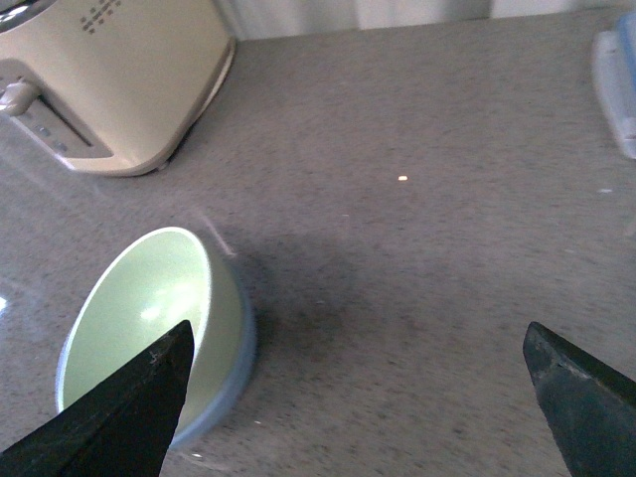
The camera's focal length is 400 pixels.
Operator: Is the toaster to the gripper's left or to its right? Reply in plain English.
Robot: It's left for the toaster.
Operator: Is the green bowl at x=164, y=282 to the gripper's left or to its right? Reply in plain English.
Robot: It's left for the green bowl.
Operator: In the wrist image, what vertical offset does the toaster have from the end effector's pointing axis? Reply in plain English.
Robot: Shift 22 millimeters up to line up.
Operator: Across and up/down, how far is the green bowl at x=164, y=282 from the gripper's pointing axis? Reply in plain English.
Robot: It's 123 millimeters left and 103 millimeters down in the gripper's frame.
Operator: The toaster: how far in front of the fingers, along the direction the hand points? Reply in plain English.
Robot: Still 289 millimeters.
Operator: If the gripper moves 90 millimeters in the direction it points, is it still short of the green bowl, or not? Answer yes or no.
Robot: yes
